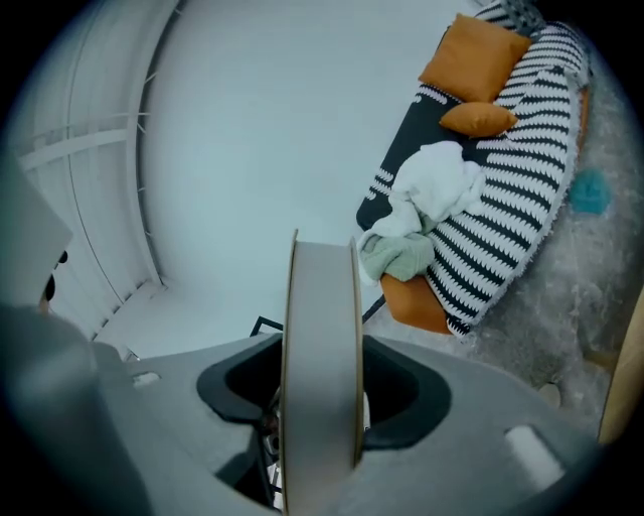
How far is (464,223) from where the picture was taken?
1.288 feet

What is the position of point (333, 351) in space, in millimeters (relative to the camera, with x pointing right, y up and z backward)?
(6, -62, -93)

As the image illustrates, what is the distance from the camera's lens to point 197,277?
1.305 m

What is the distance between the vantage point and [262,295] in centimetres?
136.3

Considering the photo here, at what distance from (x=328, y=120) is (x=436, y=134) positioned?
0.556 meters

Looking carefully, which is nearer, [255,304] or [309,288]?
[309,288]

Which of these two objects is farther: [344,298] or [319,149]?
[319,149]

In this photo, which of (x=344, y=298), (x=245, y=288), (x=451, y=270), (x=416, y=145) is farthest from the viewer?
(x=245, y=288)

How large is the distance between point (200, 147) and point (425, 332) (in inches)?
72.34

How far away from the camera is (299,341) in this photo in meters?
0.094

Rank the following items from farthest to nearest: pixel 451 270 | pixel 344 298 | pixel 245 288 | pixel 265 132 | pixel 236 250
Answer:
pixel 245 288
pixel 236 250
pixel 265 132
pixel 451 270
pixel 344 298

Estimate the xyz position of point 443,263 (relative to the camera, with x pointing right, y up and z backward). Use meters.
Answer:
(0.414, -0.015, -0.451)

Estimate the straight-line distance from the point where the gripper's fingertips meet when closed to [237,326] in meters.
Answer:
1.903

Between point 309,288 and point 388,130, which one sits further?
point 388,130

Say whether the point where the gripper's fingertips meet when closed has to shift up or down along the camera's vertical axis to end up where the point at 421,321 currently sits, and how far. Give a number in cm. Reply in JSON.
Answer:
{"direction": "down", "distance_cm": 15.9}

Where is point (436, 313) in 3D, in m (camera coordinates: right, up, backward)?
(0.380, -0.185, -0.432)

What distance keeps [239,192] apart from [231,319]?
4.587ft

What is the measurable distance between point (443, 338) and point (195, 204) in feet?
6.019

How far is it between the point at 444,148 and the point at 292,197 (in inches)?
30.99

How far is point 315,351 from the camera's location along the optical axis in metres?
0.093

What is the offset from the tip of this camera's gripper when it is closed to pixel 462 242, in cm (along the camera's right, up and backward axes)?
(45.5, 10.8, -28.6)

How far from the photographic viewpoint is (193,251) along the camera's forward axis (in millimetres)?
1141

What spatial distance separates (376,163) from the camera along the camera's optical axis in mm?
736

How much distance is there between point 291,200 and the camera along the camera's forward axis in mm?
882

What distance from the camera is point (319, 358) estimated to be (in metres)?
0.091

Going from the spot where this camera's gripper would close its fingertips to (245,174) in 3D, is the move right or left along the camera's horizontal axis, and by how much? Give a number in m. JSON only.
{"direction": "left", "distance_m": 0.476}

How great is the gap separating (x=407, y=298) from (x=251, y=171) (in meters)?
1.017
